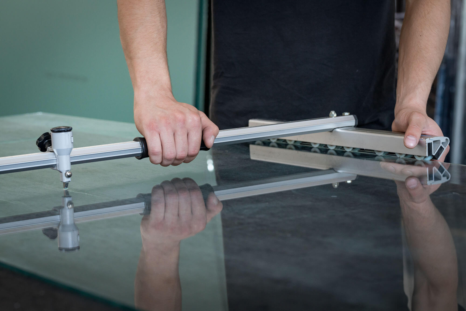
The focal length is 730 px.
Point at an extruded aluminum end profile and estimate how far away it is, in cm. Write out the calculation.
Location: (370, 139)
Opposite edges: (248, 124), (444, 148)
Size in the image = sqrt((444 - 248)^2 + (148 - 124)^2) = 197 px
True size ≈ 27.0 cm
Depth = focal length * true size / size in the image = 730 * 27.0 / 197 = 100.1 cm
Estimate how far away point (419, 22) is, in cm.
123.2
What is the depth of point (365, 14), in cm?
132.5
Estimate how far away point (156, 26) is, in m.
1.053
